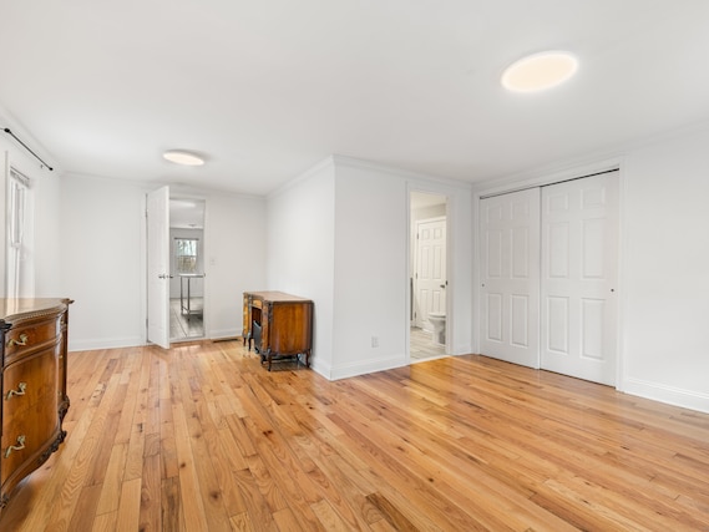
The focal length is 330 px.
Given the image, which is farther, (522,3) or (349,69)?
(349,69)

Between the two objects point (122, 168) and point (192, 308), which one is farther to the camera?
point (192, 308)

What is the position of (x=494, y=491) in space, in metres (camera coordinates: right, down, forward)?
(0.71, 1.14, 1.68)

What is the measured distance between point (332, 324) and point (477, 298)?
219 cm

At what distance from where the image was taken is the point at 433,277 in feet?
19.0

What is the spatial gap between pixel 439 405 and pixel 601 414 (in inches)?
48.4

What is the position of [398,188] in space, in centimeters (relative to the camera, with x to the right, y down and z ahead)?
(50, -89, 383)

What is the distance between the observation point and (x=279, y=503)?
1.56 metres

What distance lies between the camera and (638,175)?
3.01 m

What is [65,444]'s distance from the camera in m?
2.04

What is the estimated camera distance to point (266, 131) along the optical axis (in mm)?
2797

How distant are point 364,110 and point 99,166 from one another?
3410 mm

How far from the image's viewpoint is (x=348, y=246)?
3486 millimetres

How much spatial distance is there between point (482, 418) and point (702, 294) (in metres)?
2.01

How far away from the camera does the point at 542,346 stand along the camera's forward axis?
3.80 meters

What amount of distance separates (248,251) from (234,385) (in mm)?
2682

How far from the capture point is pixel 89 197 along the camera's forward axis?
429 centimetres

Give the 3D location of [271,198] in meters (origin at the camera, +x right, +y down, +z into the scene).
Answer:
(-1.34, -1.08, 5.28)

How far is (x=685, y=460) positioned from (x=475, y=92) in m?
2.57

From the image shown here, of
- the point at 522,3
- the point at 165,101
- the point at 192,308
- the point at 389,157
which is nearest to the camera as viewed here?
the point at 522,3

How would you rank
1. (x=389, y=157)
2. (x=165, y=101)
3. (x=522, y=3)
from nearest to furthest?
(x=522, y=3) → (x=165, y=101) → (x=389, y=157)

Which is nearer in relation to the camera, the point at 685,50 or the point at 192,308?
the point at 685,50

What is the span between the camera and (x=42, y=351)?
62.2 inches
